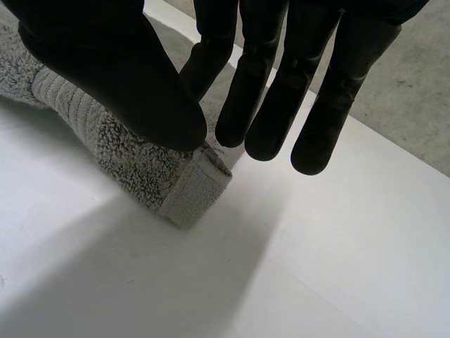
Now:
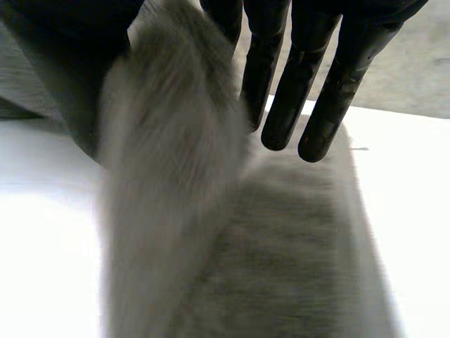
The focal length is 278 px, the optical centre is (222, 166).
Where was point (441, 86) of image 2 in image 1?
[393, 106]
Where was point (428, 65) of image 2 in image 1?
[391, 83]
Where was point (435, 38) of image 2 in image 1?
[407, 60]
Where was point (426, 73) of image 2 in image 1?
[386, 89]
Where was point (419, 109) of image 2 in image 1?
[368, 119]
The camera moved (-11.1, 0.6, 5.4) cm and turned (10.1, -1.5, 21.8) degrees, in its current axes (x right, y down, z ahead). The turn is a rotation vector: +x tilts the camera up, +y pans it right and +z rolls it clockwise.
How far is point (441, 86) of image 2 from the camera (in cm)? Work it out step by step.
Same point in image 1: (393, 106)
Lens distortion: small
With the camera's turn undone = (393, 106) rotated by (-10.1, 1.5, -21.8) degrees = (371, 96)
Disparity in x = 371 - 441 = -70 px
Pixels from centre = 371 - 222 = 149 px
Depth = (focal length * move right - pixels from centre * move ahead) / disparity = (278 * (-11.1) - 149 * 5.4) / (-70) = (-3085.8 - 804.6) / (-70) = -3890.4 / (-70) = 55.6 cm
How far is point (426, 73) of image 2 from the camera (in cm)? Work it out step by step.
Same point in image 1: (386, 89)
Lens distortion: small
With the camera's turn undone = (386, 89) rotated by (-10.1, 1.5, -21.8) degrees = (357, 84)
Disparity in x = 357 - 426 = -69 px
Pixels from centre = 357 - 222 = 135 px
Depth = (focal length * move right - pixels from centre * move ahead) / disparity = (278 * (-11.1) - 135 * 5.4) / (-69) = (-3085.8 - 729) / (-69) = -3814.8 / (-69) = 55.3 cm
